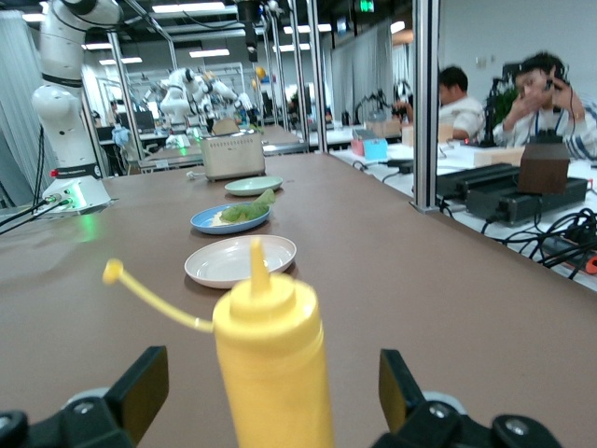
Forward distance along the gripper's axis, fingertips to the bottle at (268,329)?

1.6 cm

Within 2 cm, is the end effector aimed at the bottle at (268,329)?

yep

